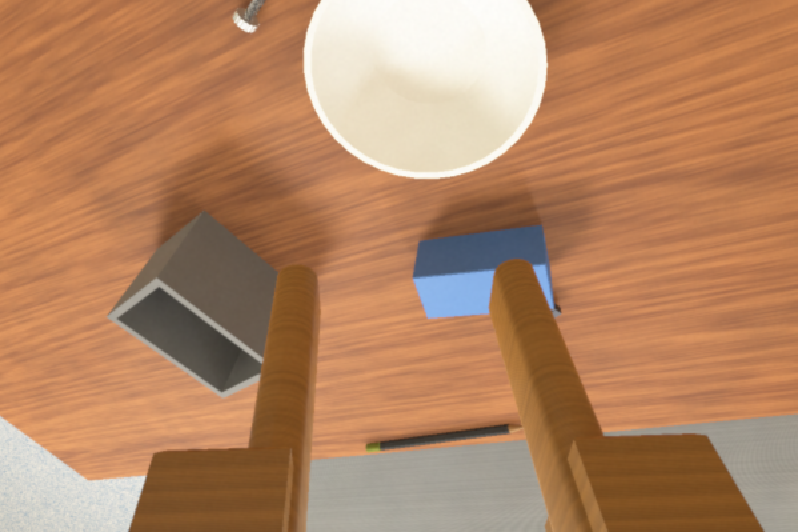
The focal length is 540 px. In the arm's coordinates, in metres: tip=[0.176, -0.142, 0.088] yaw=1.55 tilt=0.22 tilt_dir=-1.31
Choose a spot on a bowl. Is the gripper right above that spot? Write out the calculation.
Bowl: pixel (425, 62)
Spot straight below the gripper: (454, 31)
Gap right in the image ≈ -0.013 m
Gap up in the image ≈ -0.015 m
Image right, in the arm's axes = (cos(yaw), sin(yaw)) = (cos(1.55), sin(1.55)) = (0.021, 1.000)
Image up, in the arm's axes = (-sin(yaw), cos(yaw)) = (-1.000, 0.021)
Move = gap right · image right + gap up · image up = -0.013 · (0.021, 1.000) + (-0.015) · (-1.000, 0.021) = (0.015, -0.013) m
Target = tip + move = (0.176, -0.142) + (0.015, -0.013) = (0.191, -0.155) m
Length of the move = √(0.015² + (-0.013)²) = 0.01985 m
Lined up (within 0.02 m)? 0.01985 < 0.02, so yes
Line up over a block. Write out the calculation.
Block: pixel (470, 268)
Spot straight below the gripper: (454, 31)
Gap right in the image ≈ 0.020 m
Gap up in the image ≈ -0.118 m
Image right, in the arm's axes = (cos(yaw), sin(yaw)) = (cos(1.55), sin(1.55)) = (0.021, 1.000)
Image up, in the arm's axes = (-sin(yaw), cos(yaw)) = (-1.000, 0.021)
Move = gap right · image right + gap up · image up = 0.020 · (0.021, 1.000) + (-0.118) · (-1.000, 0.021) = (0.118, 0.018) m
Target = tip + move = (0.176, -0.142) + (0.118, 0.018) = (0.294, -0.124) m
Length of the move = √(0.118² + 0.018²) = 0.119 m
Lined up before the move (within 0.02 m)? 0.119 ≥ 0.02, so no
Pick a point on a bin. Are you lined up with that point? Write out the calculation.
Bin: pixel (215, 295)
Spot straight below the gripper: (454, 31)
Gap right in the image ≈ -0.124 m
Gap up in the image ≈ -0.149 m
Image right, in the arm's axes = (cos(yaw), sin(yaw)) = (cos(1.55), sin(1.55)) = (0.021, 1.000)
Image up, in the arm's axes = (-sin(yaw), cos(yaw)) = (-1.000, 0.021)
Move = gap right · image right + gap up · image up = -0.124 · (0.021, 1.000) + (-0.149) · (-1.000, 0.021) = (0.146, -0.127) m
Target = tip + move = (0.176, -0.142) + (0.146, -0.127) = (0.322, -0.269) m
Length of the move = √(0.146² + (-0.127)²) = 0.194 m
Lined up (within 0.02 m)? 0.194 ≥ 0.02, so no
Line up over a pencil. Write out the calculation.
Pencil: pixel (444, 438)
Spot straight below the gripper: (454, 31)
Gap right in the image ≈ 0.020 m
Gap up in the image ≈ -0.329 m
Image right, in the arm's axes = (cos(yaw), sin(yaw)) = (cos(1.55), sin(1.55)) = (0.021, 1.000)
Image up, in the arm's axes = (-sin(yaw), cos(yaw)) = (-1.000, 0.021)
Move = gap right · image right + gap up · image up = 0.020 · (0.021, 1.000) + (-0.329) · (-1.000, 0.021) = (0.329, 0.013) m
Target = tip + move = (0.176, -0.142) + (0.329, 0.013) = (0.505, -0.129) m
Length of the move = √(0.329² + 0.013²) = 0.329 m
Lined up before the move (within 0.02 m)? 0.329 ≥ 0.02, so no
